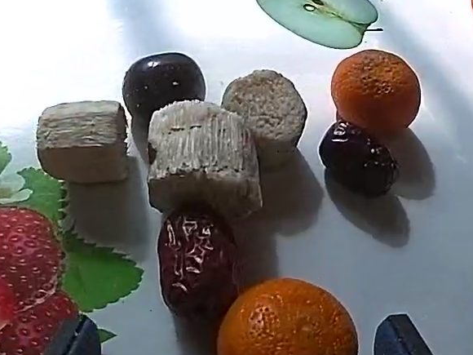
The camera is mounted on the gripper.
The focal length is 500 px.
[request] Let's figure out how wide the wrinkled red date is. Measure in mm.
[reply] Roughly 20 mm
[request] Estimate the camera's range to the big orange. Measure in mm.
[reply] Roughly 106 mm
